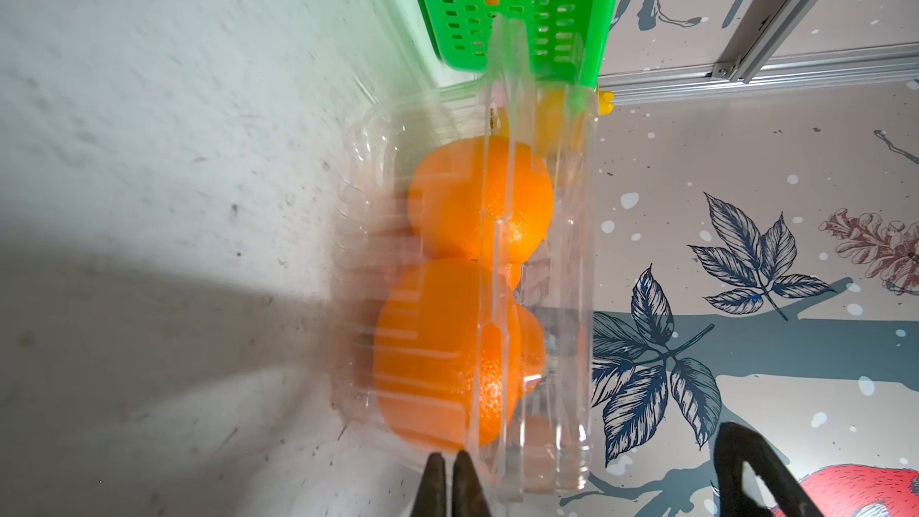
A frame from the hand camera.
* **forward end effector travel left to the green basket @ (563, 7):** 13 cm.
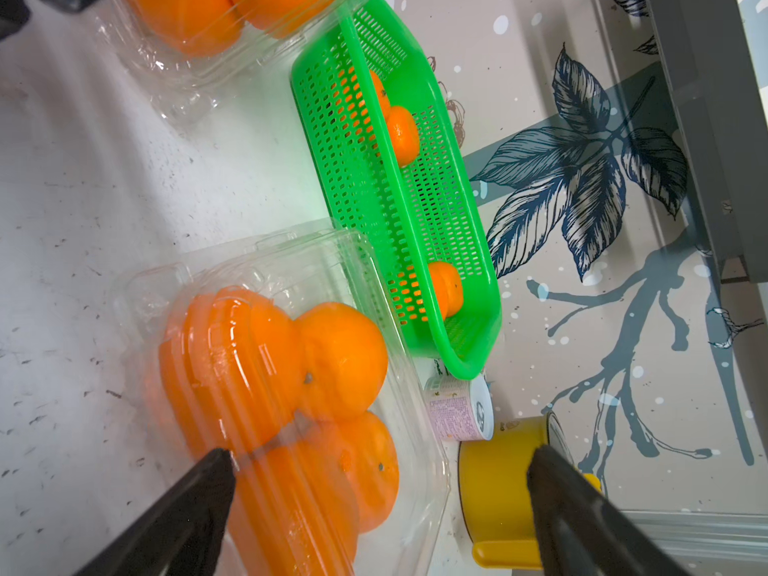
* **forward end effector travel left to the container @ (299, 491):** 3 cm.
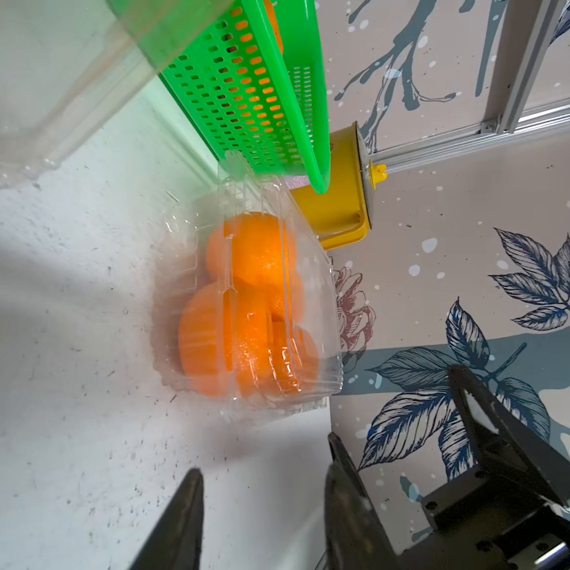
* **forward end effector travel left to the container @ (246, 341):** 11 cm.
